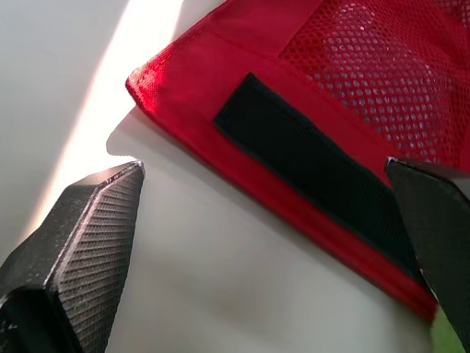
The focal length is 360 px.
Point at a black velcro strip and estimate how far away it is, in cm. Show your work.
Location: (254, 118)
Endpoints: (315, 205), (352, 159)
Apparent size = √((352 - 315)² + (205 - 159)²) = 59 px
Real size ≈ 2.0 cm
Depth = focal length · real size / apparent size = 360 · 2.0 / 59 = 12.2 cm
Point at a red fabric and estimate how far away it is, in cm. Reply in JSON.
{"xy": [370, 21], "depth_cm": 16.1}
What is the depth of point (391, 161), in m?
0.097
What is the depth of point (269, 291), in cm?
10.1
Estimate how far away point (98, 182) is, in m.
0.076
